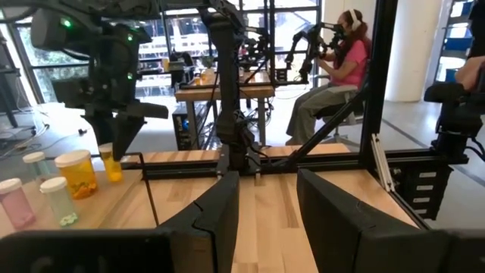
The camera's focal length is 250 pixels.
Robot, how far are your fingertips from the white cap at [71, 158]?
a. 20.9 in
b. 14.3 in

b. 14.3 in

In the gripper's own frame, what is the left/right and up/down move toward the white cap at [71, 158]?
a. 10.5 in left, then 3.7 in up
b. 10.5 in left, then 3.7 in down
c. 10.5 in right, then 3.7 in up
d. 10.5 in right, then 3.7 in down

b. 10.5 in left, then 3.7 in down

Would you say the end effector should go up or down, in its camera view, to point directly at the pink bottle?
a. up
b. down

b. down

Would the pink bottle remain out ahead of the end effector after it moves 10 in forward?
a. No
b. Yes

a. No

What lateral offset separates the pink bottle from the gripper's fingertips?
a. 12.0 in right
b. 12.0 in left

b. 12.0 in left

